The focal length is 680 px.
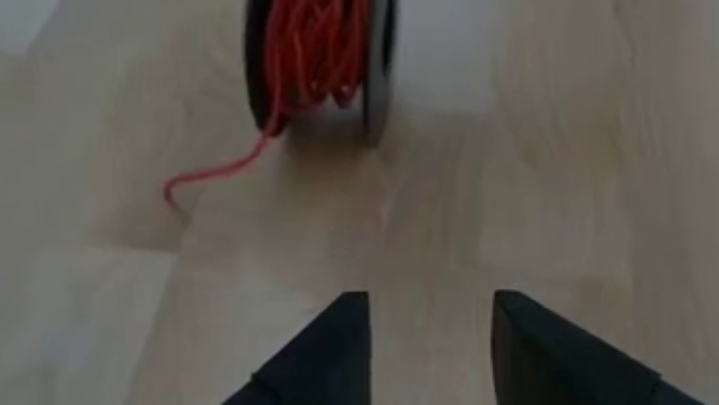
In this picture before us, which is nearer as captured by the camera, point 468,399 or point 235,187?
point 468,399

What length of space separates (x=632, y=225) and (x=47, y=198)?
0.585ft

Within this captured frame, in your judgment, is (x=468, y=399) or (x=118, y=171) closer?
(x=468, y=399)

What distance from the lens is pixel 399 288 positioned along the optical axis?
0.622 ft

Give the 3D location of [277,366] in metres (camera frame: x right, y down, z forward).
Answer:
(-0.009, 0.018, 0.077)

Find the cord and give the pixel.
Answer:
(313, 22)

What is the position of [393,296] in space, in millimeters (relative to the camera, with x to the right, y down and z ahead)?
(9, 26, 188)

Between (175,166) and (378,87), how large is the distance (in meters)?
0.070

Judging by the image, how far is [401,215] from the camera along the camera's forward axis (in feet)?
0.669

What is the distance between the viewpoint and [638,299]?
0.185 meters

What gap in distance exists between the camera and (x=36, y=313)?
0.625ft

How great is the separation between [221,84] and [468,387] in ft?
0.439

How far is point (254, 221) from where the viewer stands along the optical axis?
0.673 ft

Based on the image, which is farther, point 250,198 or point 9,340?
point 250,198

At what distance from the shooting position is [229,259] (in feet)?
0.648

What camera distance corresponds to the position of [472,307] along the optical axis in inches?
7.29

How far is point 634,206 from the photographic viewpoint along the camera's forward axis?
0.202 m

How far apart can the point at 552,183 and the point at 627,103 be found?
1.75 inches
